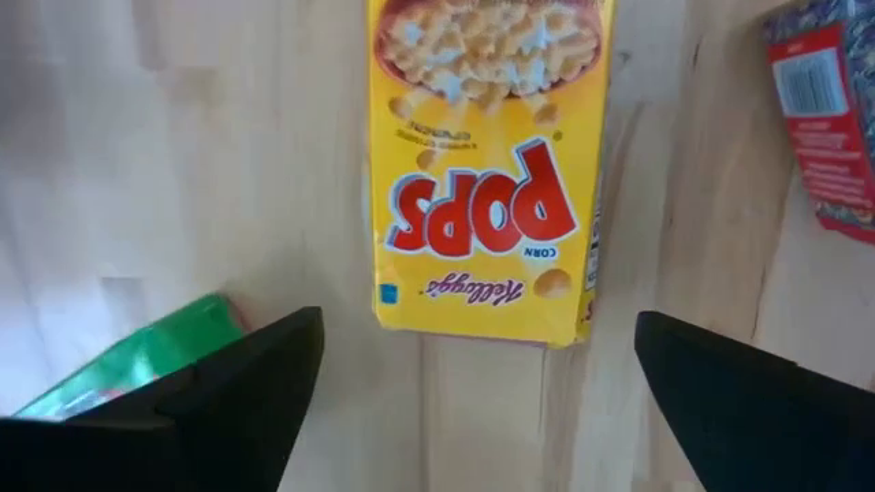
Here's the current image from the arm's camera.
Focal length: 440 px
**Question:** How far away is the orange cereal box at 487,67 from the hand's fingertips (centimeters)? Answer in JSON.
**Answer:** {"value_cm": 7.5}

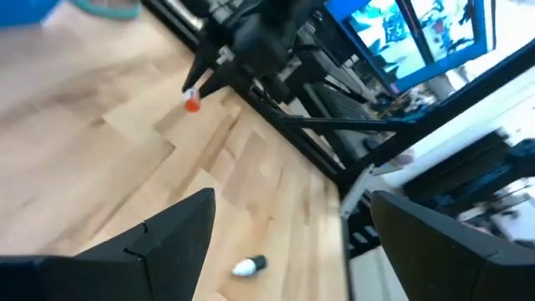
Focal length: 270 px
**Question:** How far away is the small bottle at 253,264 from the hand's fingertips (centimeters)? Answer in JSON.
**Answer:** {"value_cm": 24.5}

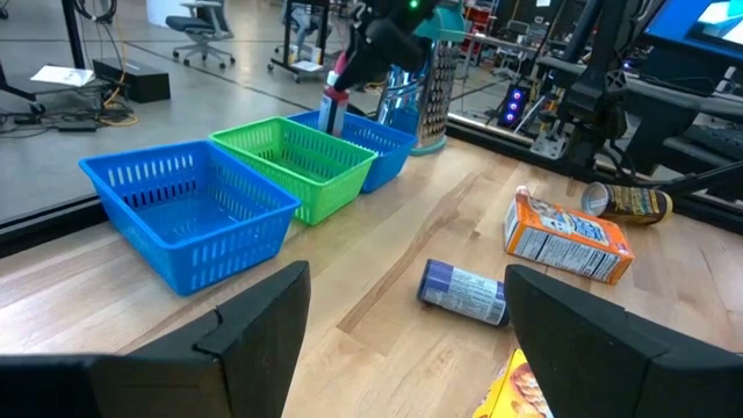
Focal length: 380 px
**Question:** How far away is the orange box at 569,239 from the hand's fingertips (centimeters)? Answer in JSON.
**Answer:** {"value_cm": 38.8}

